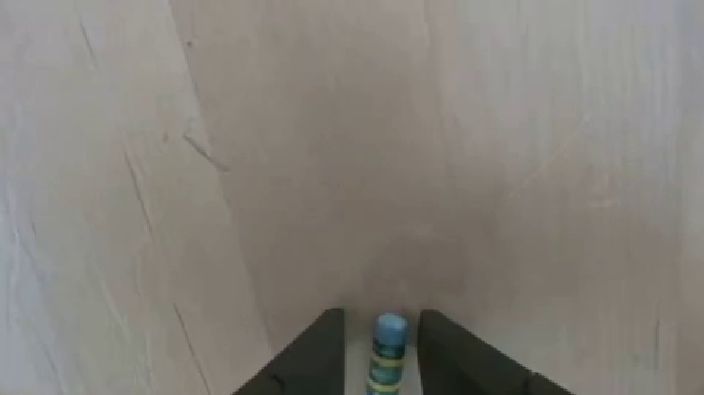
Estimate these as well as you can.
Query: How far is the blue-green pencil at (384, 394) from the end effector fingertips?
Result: Something like 1.2 cm.
